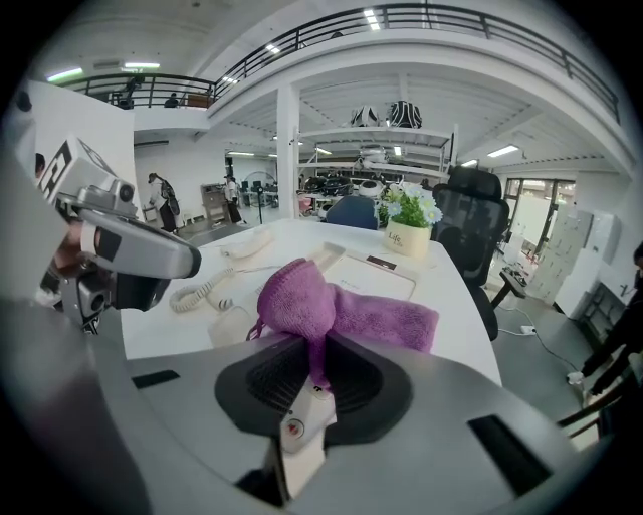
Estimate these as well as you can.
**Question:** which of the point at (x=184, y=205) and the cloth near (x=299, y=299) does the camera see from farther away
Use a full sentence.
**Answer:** Of the point at (x=184, y=205) and the cloth near (x=299, y=299), the camera is farther from the point at (x=184, y=205).

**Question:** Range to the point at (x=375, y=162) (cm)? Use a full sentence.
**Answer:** The camera sees the point at (x=375, y=162) at a depth of 152.0 cm.

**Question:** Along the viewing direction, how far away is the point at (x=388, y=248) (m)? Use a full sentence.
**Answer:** The point at (x=388, y=248) appears at a camera distance of 0.412 m.

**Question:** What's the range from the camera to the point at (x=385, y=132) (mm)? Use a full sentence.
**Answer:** In camera coordinates, the point at (x=385, y=132) has a depth of 1345 mm.

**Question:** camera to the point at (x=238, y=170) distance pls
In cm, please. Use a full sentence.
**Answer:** The point at (x=238, y=170) sits 433.8 cm from the camera.

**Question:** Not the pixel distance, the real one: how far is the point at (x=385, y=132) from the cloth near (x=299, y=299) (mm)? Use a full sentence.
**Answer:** The 3D distance between the point at (x=385, y=132) and the cloth near (x=299, y=299) comes to 2023 mm.

